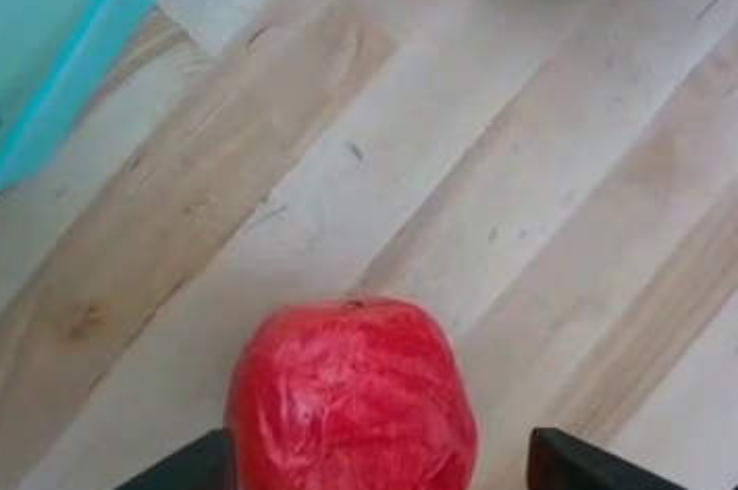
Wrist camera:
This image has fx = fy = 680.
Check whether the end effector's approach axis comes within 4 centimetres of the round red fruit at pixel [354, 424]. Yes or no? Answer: Yes.
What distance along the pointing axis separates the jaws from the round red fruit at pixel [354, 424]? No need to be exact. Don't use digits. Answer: Six centimetres.
